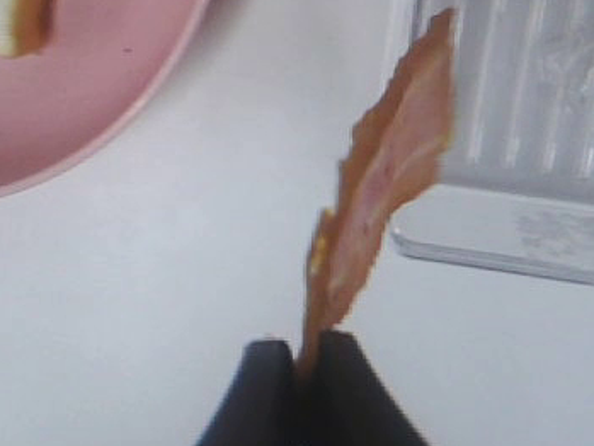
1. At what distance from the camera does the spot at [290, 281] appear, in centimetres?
27.9
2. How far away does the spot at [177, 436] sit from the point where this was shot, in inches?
11.9
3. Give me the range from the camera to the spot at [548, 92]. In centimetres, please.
25.2
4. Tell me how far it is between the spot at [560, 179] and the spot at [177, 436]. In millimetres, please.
156
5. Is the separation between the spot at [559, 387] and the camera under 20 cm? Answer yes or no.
no
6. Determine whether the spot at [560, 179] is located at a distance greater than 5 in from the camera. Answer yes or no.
yes
